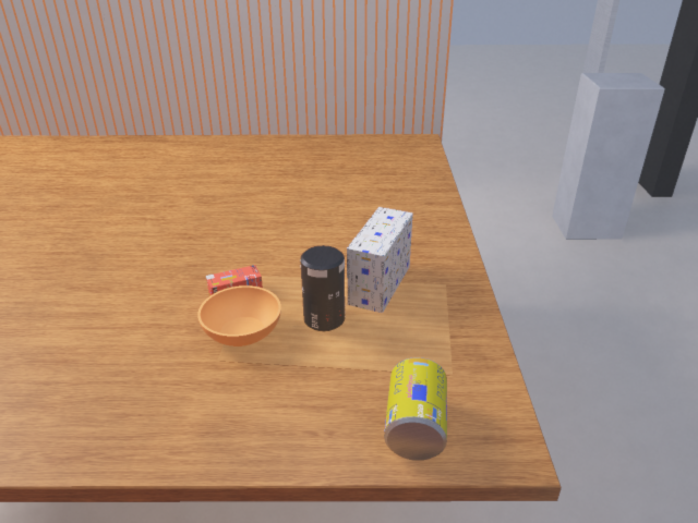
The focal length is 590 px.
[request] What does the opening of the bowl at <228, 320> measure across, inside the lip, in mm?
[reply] 117
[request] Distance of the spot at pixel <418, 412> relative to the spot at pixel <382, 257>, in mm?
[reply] 285
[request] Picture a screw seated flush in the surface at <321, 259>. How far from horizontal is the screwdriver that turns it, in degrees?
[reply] 90
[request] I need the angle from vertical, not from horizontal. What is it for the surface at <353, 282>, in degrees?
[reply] 0
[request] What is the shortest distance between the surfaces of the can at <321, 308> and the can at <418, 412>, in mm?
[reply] 158
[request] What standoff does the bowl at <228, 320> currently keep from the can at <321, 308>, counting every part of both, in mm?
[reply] 35
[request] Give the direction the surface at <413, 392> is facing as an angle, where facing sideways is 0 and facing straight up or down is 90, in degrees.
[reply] 81
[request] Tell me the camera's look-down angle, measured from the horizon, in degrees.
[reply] 33
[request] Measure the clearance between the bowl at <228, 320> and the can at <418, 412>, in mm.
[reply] 198
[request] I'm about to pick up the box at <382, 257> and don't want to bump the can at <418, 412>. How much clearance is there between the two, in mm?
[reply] 178
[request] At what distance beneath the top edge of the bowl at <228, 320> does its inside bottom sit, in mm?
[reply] 41
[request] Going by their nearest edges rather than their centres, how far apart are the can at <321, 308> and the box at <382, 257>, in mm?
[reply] 20
